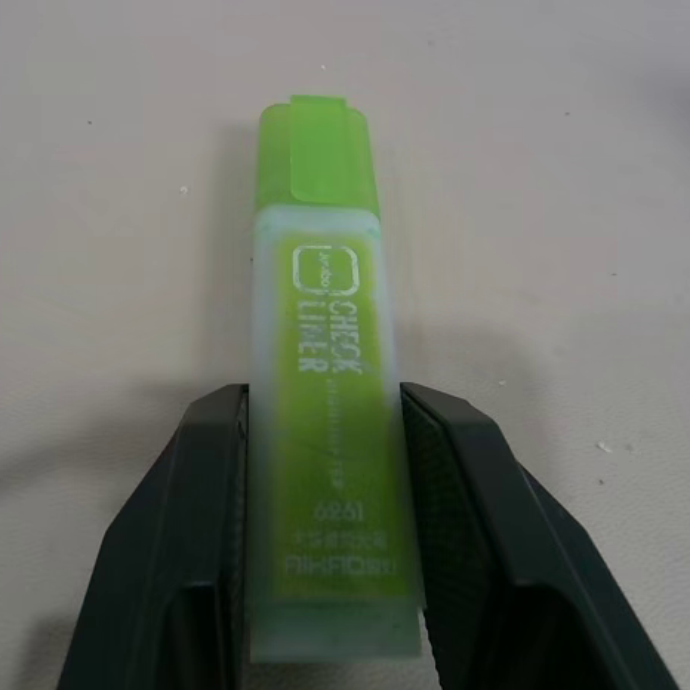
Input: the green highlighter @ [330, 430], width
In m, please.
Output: 0.023 m.
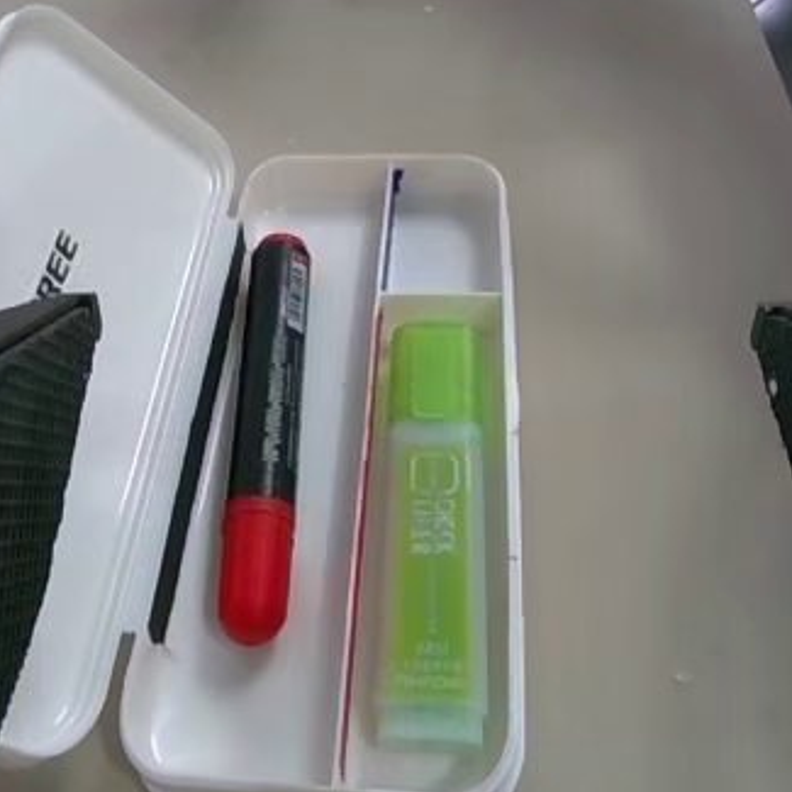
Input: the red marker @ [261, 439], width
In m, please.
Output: 0.016 m.
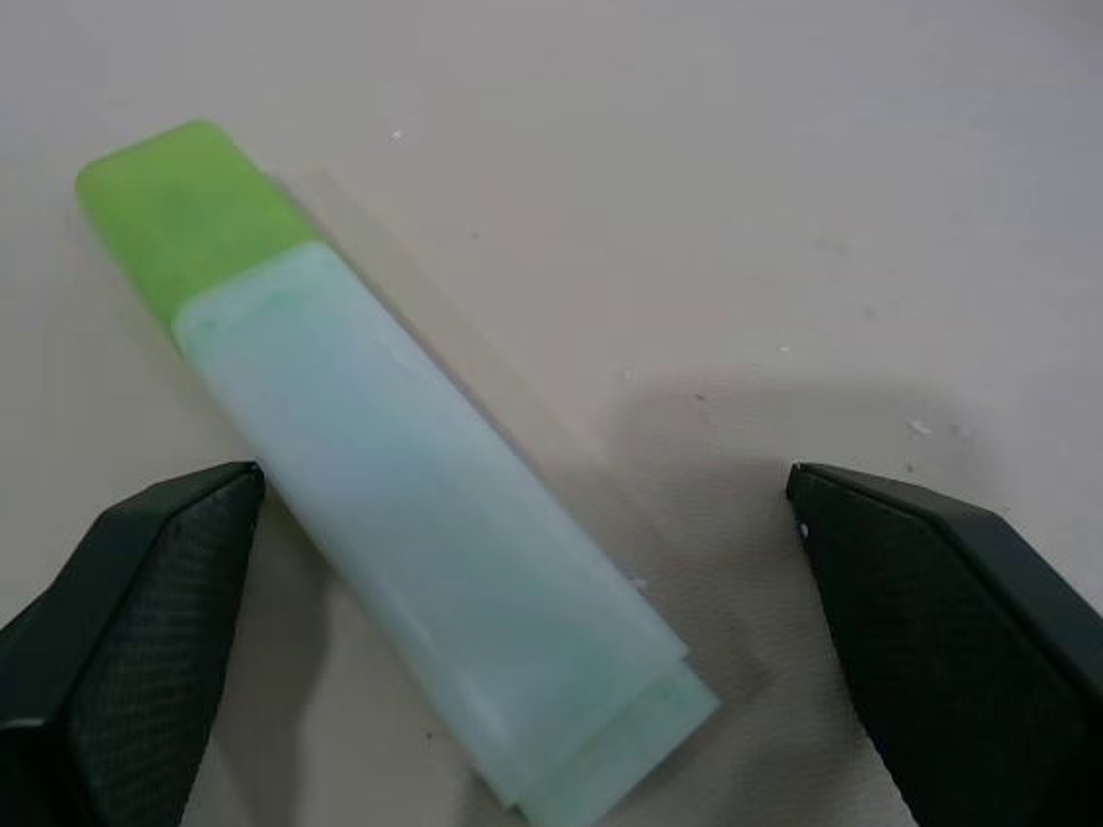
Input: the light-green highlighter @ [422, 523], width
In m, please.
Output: 0.025 m.
